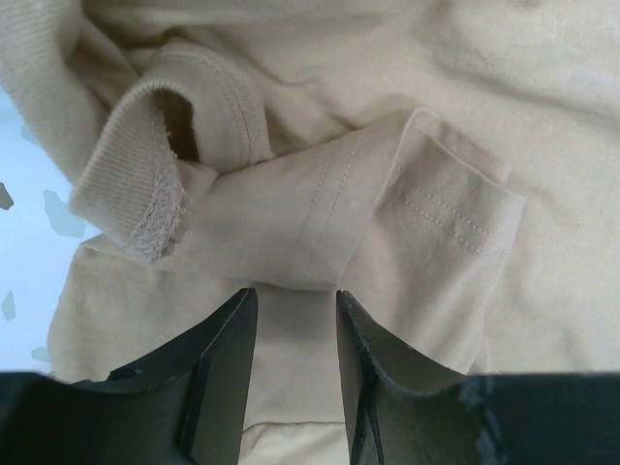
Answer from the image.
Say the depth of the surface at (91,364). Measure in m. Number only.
0.170
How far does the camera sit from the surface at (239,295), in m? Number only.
0.134
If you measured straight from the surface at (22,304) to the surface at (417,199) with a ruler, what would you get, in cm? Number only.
17.6
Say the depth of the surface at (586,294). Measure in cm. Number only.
17.0
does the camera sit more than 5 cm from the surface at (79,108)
yes
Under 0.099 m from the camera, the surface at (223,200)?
no
